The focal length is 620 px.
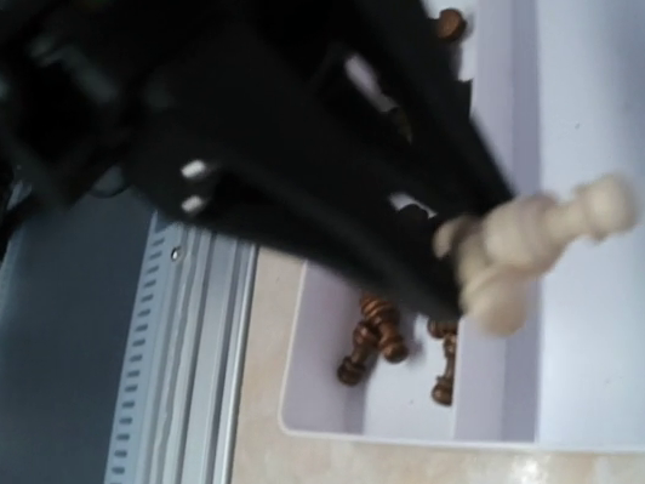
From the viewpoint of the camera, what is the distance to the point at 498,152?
250mm

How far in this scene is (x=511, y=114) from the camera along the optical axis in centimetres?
26.2

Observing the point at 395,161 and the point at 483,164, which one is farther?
the point at 395,161

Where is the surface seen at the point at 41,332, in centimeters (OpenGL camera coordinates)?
(-26.7, -8.7, -55.9)

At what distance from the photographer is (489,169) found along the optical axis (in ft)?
0.425

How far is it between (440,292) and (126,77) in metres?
0.071

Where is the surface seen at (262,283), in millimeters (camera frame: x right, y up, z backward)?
(-34, -23, -351)

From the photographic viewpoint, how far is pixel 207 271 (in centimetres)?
39.5

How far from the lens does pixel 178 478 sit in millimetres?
341

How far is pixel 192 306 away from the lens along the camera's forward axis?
1.290 ft

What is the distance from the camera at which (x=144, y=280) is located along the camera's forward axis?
1.471ft

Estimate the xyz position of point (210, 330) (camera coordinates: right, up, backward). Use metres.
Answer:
(-0.068, -0.054, -0.370)

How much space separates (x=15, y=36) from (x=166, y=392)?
0.316 m

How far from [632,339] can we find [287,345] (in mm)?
175

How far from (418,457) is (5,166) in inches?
27.39

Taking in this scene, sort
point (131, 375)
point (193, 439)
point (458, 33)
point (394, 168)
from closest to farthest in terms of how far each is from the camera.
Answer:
point (394, 168)
point (458, 33)
point (193, 439)
point (131, 375)

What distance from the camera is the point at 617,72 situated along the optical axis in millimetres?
233

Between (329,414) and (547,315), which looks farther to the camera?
(329,414)

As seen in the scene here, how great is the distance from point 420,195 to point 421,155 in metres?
0.010

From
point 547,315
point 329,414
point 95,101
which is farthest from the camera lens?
point 329,414

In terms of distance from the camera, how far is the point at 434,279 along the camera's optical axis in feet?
0.397

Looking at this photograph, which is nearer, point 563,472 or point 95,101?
point 95,101

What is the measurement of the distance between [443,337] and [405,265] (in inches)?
5.17
